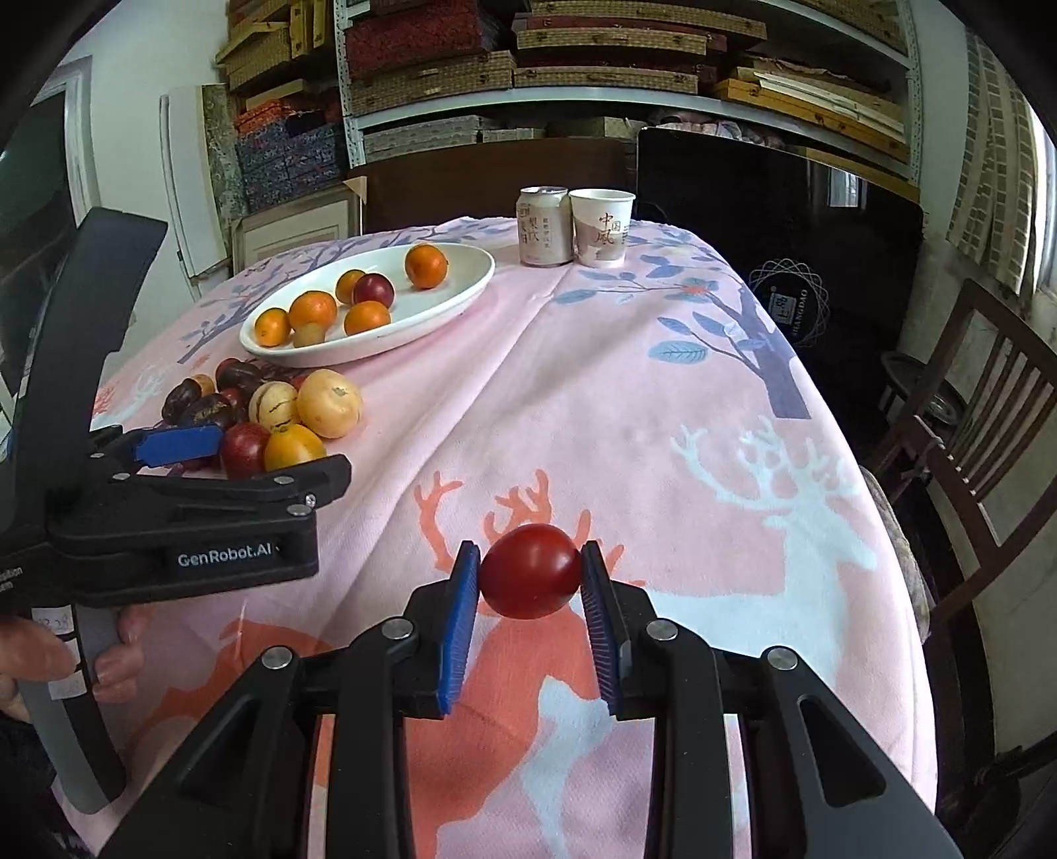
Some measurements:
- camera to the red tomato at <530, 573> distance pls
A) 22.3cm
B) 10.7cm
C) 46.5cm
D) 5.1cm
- B
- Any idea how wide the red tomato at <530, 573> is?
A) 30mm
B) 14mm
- A
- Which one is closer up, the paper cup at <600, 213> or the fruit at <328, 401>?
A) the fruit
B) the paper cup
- A
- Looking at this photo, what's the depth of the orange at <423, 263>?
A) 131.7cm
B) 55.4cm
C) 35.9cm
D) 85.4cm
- C
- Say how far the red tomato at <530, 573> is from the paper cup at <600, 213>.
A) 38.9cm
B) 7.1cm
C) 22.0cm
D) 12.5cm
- A
